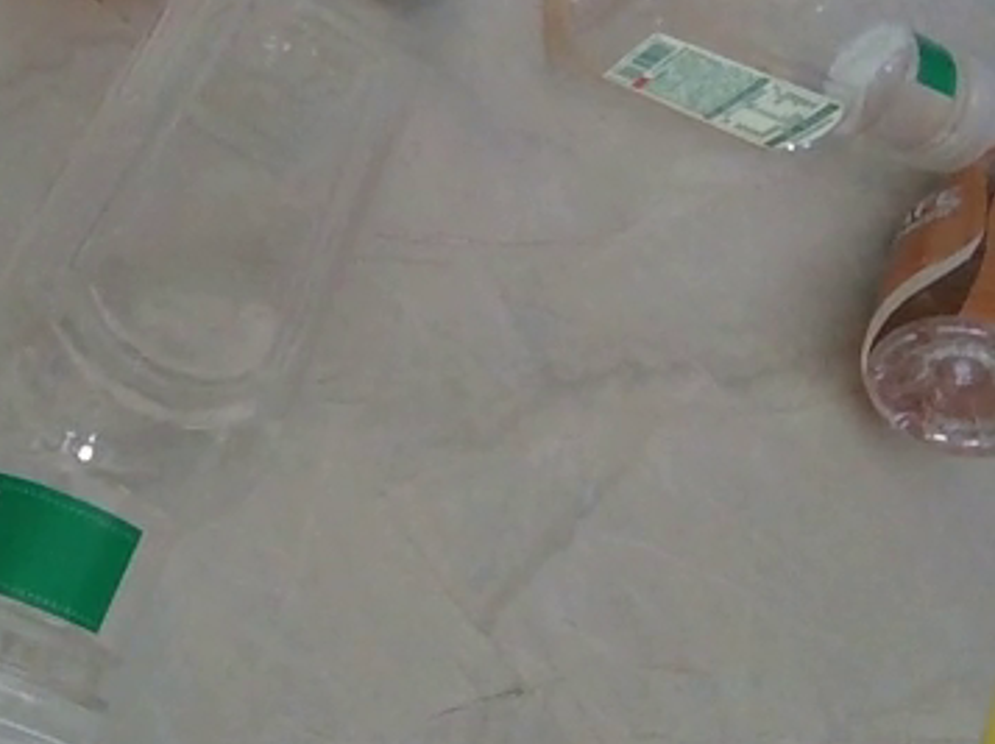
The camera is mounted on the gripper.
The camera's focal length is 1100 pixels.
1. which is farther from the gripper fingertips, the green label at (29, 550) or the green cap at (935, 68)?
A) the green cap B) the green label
A
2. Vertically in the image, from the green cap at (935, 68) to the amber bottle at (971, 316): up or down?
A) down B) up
A
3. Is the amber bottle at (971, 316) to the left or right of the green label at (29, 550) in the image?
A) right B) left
A
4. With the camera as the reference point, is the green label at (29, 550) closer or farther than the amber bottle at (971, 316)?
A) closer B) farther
A
